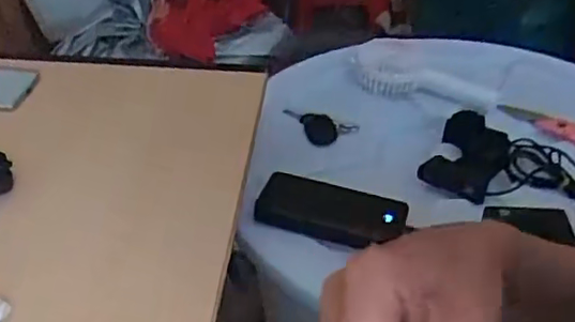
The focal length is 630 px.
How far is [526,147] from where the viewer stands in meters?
0.811

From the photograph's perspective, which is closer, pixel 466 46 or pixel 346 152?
pixel 346 152

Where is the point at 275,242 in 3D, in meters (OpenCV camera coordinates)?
(-0.013, 0.087, 0.677)

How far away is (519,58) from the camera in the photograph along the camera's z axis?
0.952 metres

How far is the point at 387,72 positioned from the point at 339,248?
358 millimetres

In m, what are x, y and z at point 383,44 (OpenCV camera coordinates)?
(0.144, -0.176, 0.973)

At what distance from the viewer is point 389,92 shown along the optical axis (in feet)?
3.028

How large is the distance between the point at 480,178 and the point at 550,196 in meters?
0.077

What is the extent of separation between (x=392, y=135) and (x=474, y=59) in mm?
192

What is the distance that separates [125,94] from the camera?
2.456ft

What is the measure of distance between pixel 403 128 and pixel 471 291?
59.8 cm

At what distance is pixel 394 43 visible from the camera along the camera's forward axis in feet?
3.175

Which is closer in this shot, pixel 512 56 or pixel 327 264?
pixel 327 264

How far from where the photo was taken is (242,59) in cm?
130.8

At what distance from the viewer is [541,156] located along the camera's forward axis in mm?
780

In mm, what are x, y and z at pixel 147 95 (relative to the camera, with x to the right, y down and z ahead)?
(-171, -80, 756)

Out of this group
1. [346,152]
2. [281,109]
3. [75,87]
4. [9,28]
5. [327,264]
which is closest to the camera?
[327,264]

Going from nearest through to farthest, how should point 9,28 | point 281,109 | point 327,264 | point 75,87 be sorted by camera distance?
point 327,264 → point 75,87 → point 281,109 → point 9,28

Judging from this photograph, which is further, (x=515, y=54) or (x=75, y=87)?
(x=515, y=54)

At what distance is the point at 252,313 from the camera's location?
1272 mm

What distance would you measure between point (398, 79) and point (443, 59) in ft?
0.255

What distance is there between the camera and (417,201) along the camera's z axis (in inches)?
29.81

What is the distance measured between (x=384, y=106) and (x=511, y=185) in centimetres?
22.1
